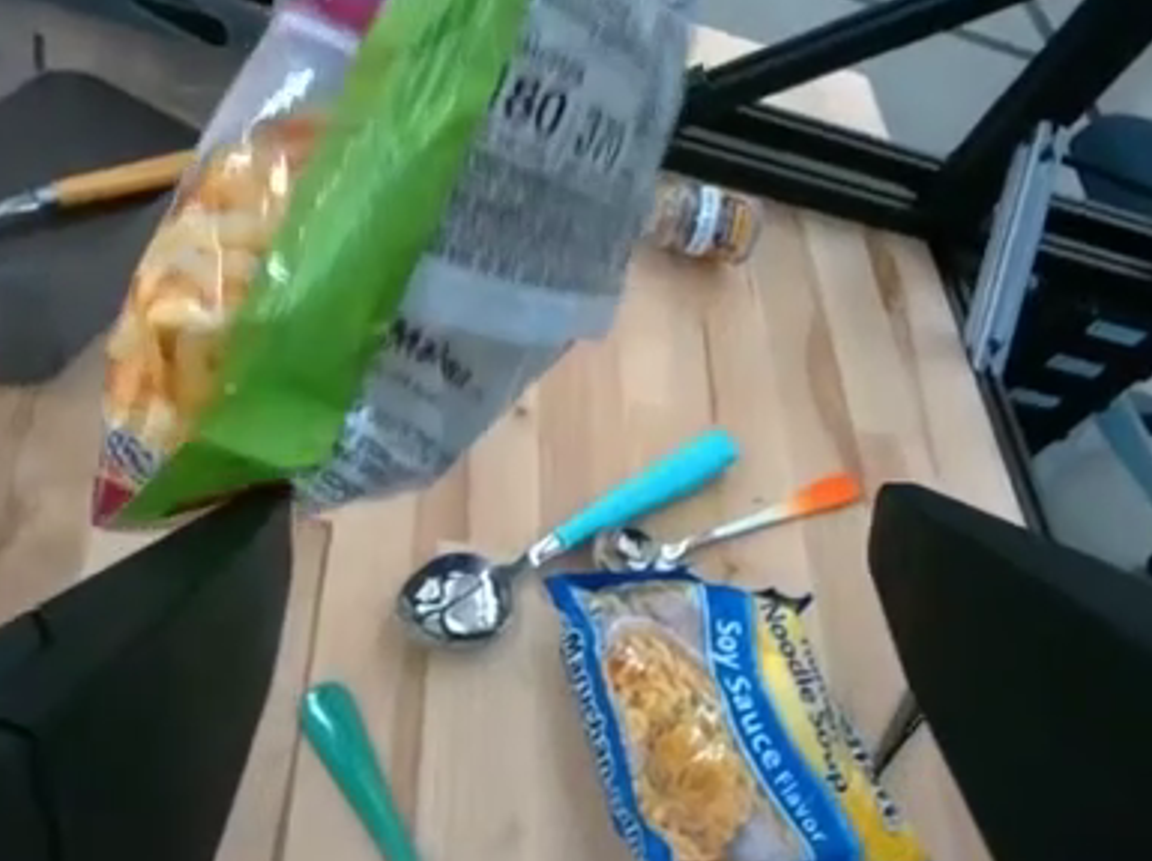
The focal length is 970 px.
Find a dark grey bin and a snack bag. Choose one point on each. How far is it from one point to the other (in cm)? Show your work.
Dark grey bin: pixel (31, 64), depth ≈ 48.5 cm
Snack bag: pixel (749, 799), depth ≈ 32.4 cm
Difference across the image ≈ 43.5 cm
Depth difference = 48.5 - 32.4 = 16.1 cm
Total distance = sqrt(difference across the image^2 + depth difference^2) = sqrt(43.5^2 + 16.1^2) = 46.4 cm
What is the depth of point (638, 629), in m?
0.35
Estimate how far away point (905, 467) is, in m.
0.51
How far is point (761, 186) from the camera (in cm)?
61.7
